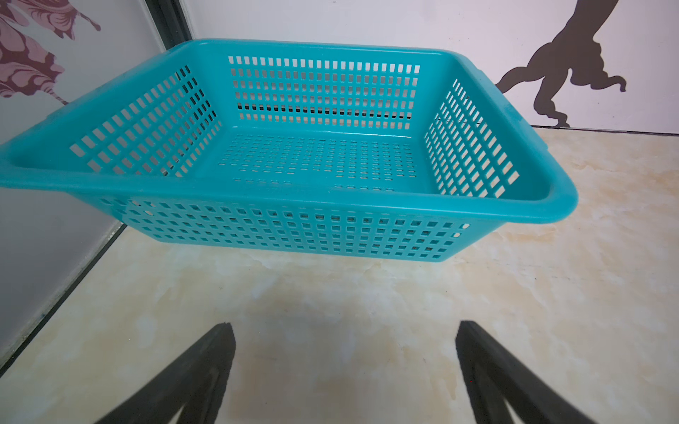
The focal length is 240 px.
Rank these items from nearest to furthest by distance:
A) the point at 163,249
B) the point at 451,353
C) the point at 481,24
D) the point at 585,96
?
the point at 451,353 → the point at 163,249 → the point at 481,24 → the point at 585,96

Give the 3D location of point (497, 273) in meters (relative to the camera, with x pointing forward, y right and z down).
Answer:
(0.215, 0.140, 0.060)

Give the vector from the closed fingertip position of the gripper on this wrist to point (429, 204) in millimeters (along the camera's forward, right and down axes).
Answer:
(27, 45, -50)

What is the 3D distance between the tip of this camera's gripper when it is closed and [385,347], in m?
0.10

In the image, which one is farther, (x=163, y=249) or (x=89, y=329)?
(x=163, y=249)

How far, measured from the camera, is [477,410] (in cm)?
8.2

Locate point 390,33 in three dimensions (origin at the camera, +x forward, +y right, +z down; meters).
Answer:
(0.357, 0.072, -0.239)

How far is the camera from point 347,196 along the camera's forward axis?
12.3 cm

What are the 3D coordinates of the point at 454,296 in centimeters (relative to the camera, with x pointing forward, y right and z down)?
(19.9, 9.5, 7.4)

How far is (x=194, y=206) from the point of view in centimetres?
15.8

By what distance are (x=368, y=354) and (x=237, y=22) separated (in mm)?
440

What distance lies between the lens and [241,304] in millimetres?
192

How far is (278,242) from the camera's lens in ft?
0.65

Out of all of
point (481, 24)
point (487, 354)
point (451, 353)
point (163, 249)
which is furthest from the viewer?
point (481, 24)

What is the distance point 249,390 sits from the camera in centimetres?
15.6

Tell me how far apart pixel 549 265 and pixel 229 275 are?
292 millimetres

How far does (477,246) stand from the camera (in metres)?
0.23

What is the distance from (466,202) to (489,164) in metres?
0.09

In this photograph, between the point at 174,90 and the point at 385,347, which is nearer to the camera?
the point at 385,347

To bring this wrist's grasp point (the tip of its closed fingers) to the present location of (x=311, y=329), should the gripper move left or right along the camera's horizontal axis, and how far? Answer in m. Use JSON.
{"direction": "left", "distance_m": 0.023}

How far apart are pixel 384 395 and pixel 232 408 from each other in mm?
97

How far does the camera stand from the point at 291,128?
349mm

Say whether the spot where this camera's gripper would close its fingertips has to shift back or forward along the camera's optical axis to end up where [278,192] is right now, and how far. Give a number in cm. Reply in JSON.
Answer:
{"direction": "forward", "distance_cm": 3.1}

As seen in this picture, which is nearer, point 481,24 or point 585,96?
point 481,24

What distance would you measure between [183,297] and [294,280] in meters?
0.09

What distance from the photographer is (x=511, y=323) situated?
0.612 ft

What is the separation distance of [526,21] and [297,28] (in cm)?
33.4
